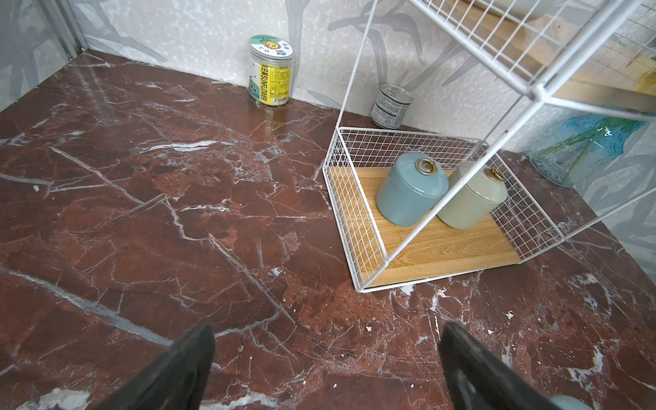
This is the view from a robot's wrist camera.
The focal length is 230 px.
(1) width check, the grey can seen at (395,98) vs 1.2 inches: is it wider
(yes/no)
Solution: Yes.
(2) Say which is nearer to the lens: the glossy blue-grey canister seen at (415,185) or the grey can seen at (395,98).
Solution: glossy blue-grey canister
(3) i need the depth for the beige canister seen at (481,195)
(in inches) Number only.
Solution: 12.2
